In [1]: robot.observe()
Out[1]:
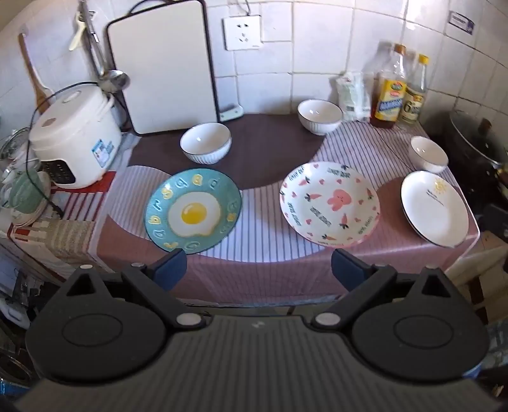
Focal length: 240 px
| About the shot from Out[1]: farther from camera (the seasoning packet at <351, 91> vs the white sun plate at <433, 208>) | The seasoning packet. |
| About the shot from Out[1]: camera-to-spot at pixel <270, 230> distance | 43.2 cm. |
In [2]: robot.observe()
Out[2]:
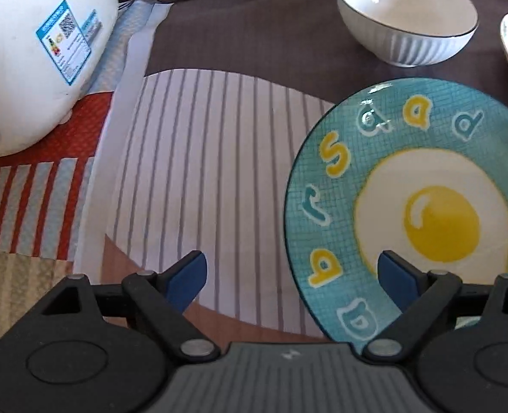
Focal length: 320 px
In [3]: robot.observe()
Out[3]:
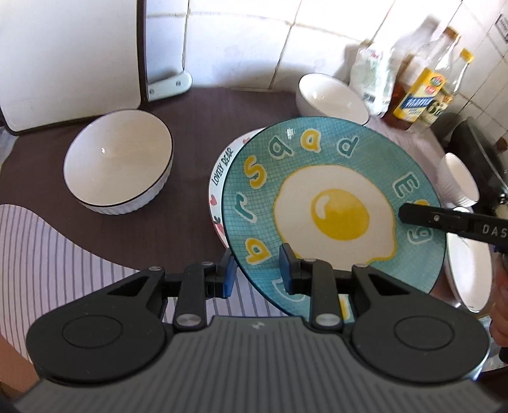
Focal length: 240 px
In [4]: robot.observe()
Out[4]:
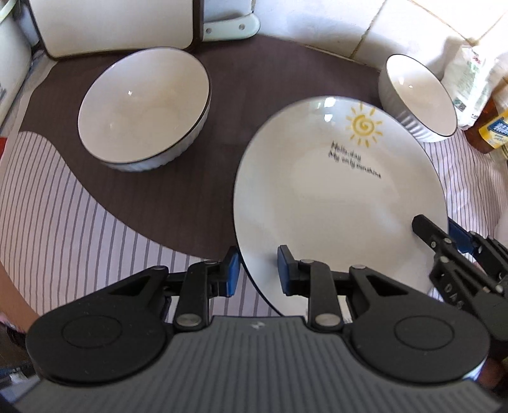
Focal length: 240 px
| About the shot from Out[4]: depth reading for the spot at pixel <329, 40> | 26.2 cm. |
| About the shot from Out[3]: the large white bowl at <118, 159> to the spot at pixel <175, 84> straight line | 14.7 cm. |
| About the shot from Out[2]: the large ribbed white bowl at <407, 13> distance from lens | 21.6 cm. |
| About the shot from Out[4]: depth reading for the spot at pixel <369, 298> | 6.8 cm. |
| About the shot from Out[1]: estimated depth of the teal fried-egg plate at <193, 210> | 46.3 cm. |
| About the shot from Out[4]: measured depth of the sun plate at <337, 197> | 18.9 cm. |
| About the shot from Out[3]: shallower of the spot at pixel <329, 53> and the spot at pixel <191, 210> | The spot at pixel <191, 210>. |
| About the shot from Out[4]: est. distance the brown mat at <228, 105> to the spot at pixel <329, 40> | 17.7 cm. |
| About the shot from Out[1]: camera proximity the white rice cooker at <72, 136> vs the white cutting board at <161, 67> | The white rice cooker. |
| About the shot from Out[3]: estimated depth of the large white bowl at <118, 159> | 22.1 cm. |
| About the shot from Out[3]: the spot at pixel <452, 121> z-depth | 51.6 cm. |
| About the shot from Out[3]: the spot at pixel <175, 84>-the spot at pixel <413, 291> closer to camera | The spot at pixel <413, 291>. |
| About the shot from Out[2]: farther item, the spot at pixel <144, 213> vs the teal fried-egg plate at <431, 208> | The spot at pixel <144, 213>. |
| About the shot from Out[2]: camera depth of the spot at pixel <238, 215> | 20.1 cm. |
